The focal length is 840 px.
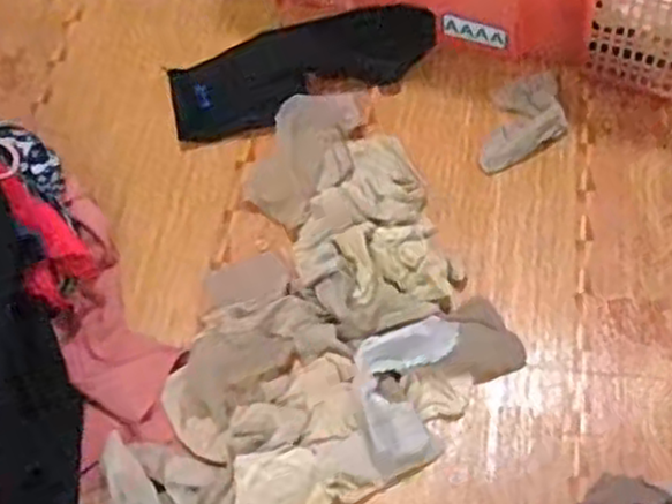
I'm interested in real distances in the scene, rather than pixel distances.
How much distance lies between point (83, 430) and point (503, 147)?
0.402 m

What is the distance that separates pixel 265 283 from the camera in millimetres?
691

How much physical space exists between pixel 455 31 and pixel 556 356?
313mm

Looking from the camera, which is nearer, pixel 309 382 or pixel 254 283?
pixel 309 382

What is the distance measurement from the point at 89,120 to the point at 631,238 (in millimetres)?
483

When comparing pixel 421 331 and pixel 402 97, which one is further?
pixel 402 97

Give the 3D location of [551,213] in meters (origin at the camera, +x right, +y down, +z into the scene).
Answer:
(0.181, -0.032, 0.689)

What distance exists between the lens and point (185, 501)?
1.994 ft

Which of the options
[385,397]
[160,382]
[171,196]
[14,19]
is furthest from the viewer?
[14,19]

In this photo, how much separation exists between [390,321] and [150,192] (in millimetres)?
242

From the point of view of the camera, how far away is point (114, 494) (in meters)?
0.603

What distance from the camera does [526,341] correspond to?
2.115ft

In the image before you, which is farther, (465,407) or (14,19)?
(14,19)

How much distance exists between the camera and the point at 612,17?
26.50 inches

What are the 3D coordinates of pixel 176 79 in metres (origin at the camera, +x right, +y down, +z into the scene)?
(-0.140, -0.156, 0.800)

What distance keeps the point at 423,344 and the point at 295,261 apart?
128mm

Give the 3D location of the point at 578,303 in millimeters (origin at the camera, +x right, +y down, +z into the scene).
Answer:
(194, 42, 654)

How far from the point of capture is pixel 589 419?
61.3 centimetres

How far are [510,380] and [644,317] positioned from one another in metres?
0.121

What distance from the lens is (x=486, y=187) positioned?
27.89 inches

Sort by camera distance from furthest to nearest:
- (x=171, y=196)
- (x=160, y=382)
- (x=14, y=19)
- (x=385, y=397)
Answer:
(x=14, y=19)
(x=171, y=196)
(x=160, y=382)
(x=385, y=397)

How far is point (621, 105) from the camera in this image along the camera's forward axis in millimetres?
728

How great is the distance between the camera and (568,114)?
0.723 m
